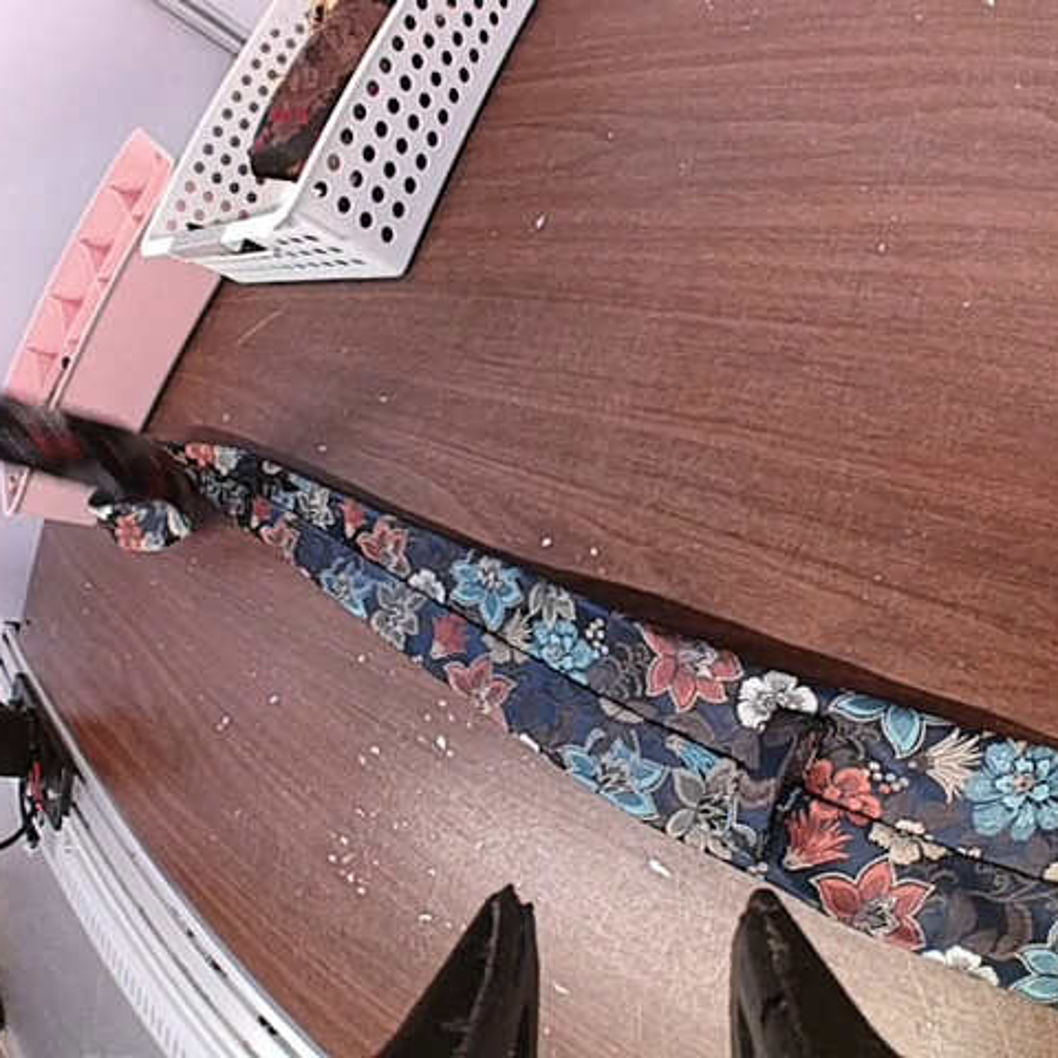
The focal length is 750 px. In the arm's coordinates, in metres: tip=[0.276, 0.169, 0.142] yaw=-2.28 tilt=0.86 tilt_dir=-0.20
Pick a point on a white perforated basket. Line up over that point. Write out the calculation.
White perforated basket: pixel (351, 221)
Spot straight below the gripper: (847, 829)
Error right in the image ≈ -0.188 m
Error up in the image ≈ 0.263 m
Image right, in the arm's axes = (cos(yaw), sin(yaw)) = (cos(-2.28), sin(-2.28)) = (-0.651, -0.759)
Image up, in the arm's axes = (-sin(yaw), cos(yaw)) = (0.759, -0.651)
Move = error right * image right + error up * image up = -0.188 * (-0.651, -0.759) + 0.263 * (0.759, -0.651) = (0.322, -0.029) m
Goal = tip + move = (0.276, 0.169) + (0.322, -0.029) = (0.598, 0.140) m
Distance to move = sqrt(0.322^2 + (-0.029)^2) = 0.323 m
Lined up to begin with (within 0.02 m)? 0.323 >= 0.02, so no
